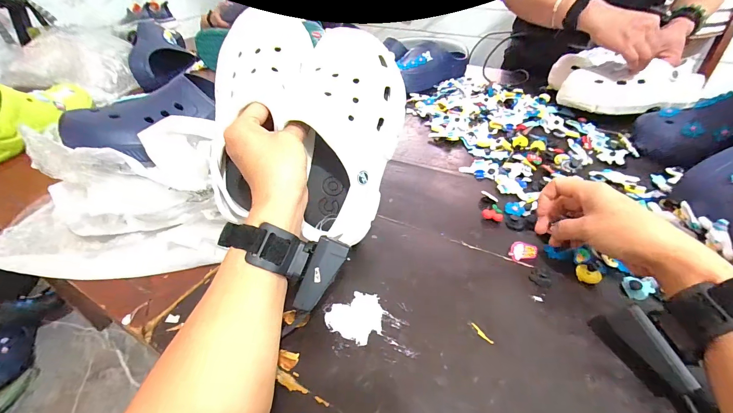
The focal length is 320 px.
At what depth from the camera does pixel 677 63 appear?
592mm

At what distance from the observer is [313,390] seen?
27.4 centimetres

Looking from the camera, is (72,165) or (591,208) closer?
(591,208)

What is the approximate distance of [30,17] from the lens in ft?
4.074

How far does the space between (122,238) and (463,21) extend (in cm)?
160.2

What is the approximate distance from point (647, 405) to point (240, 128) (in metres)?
0.419

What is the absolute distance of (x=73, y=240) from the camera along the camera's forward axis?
41.2cm

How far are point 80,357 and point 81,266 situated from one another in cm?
115.2

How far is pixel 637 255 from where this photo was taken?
28.1cm

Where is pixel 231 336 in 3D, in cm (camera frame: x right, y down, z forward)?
(-10.2, 9.8, 23.9)

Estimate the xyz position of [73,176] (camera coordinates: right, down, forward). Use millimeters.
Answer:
(-355, -37, 384)

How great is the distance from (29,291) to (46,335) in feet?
0.611

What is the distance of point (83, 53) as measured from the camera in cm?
74.4

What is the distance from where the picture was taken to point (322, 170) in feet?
1.193

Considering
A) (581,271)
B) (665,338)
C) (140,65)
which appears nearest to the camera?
(665,338)

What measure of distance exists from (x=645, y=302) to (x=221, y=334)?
0.411 m

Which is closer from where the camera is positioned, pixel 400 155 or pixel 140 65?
pixel 400 155

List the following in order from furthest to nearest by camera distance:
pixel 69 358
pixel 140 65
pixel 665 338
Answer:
pixel 69 358 → pixel 140 65 → pixel 665 338

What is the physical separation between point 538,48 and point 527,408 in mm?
860

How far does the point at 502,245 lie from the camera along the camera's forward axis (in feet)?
1.309

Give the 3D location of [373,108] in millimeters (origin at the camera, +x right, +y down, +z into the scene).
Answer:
(8, -105, 340)

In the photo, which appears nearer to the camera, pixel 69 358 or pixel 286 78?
pixel 286 78

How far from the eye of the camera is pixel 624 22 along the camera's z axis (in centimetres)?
55.1
